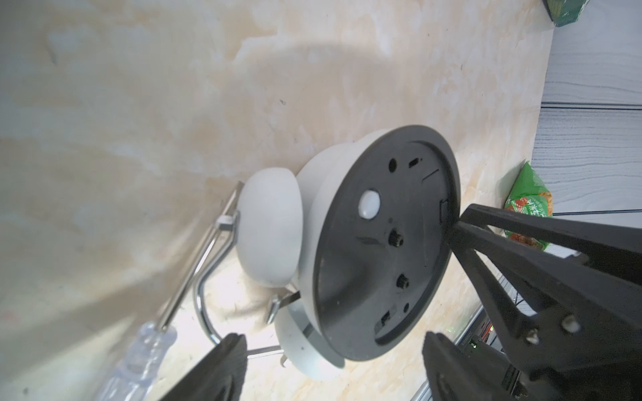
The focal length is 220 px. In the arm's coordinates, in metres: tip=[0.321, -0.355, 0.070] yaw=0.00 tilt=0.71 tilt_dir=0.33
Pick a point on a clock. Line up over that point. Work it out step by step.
Clock: pixel (382, 243)
Spot straight below the gripper: (327, 337)
Gap right in the image ≈ 0.032 m
Gap up in the image ≈ 0.032 m
Image right, in the arm's axes = (cos(yaw), sin(yaw)) = (cos(0.00), sin(0.00)) = (1.000, 0.000)
Image up, in the arm's axes = (-sin(yaw), cos(yaw)) = (0.000, 1.000)
Move = gap right × image right + gap up × image up = 0.032 × (1.000, 0.000) + 0.032 × (0.000, 1.000) = (0.032, 0.032) m
Target = tip + move = (0.321, -0.355) + (0.032, 0.032) = (0.353, -0.323) m
Distance to move = √(0.032² + 0.032²) = 0.045 m
Lined up already (within 0.02 m)? 0.045 ≥ 0.02, so no
